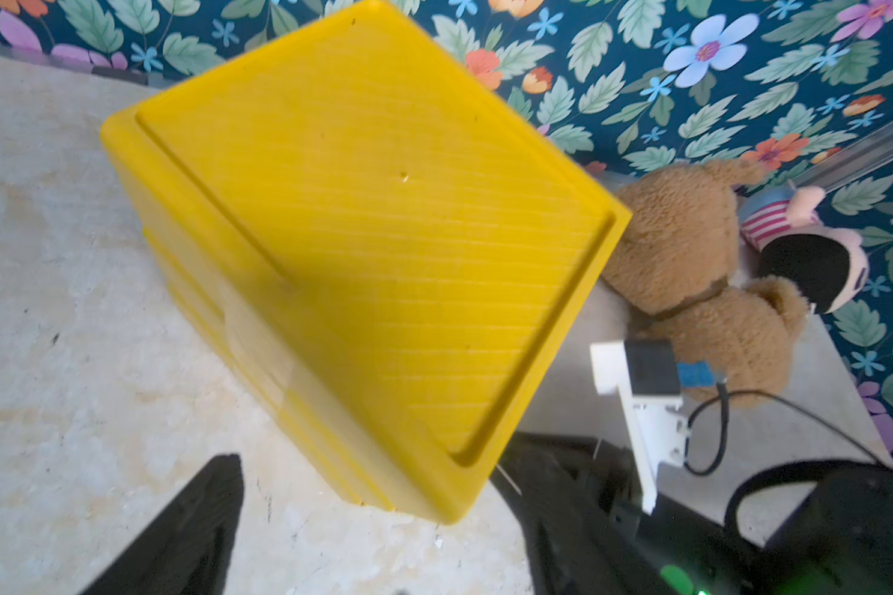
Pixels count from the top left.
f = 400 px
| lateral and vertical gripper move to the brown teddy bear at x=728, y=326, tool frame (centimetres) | 33 to the right / 15 down |
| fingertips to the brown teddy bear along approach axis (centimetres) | 25 |
